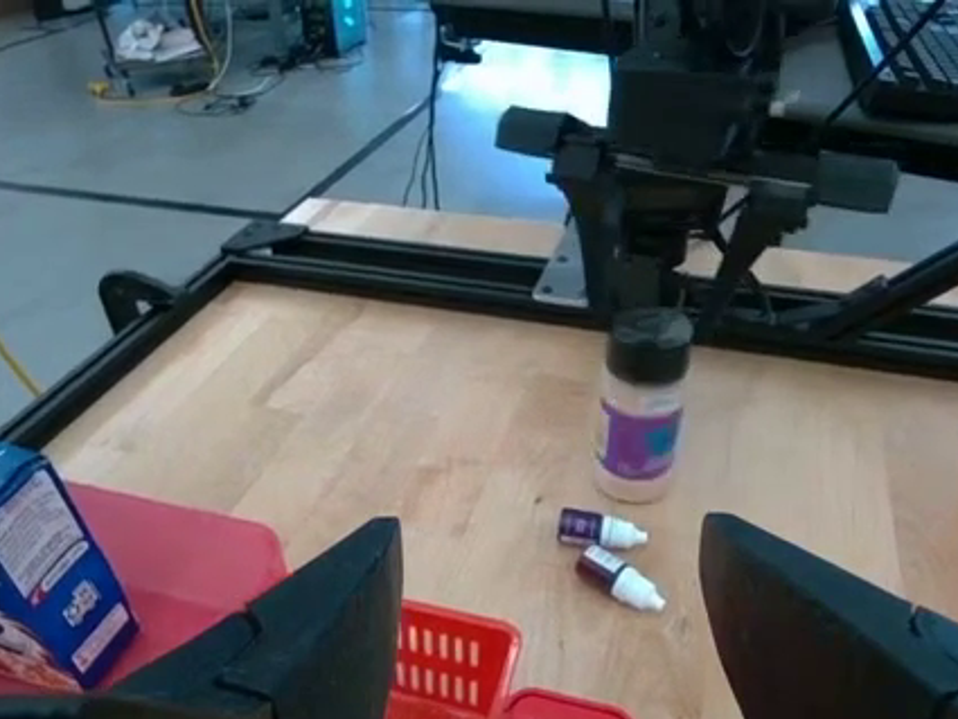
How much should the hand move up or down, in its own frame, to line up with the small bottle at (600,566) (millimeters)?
down: 150
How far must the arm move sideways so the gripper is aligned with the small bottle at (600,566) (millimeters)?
right: 52
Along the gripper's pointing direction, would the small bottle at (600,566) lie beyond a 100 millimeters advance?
Yes.
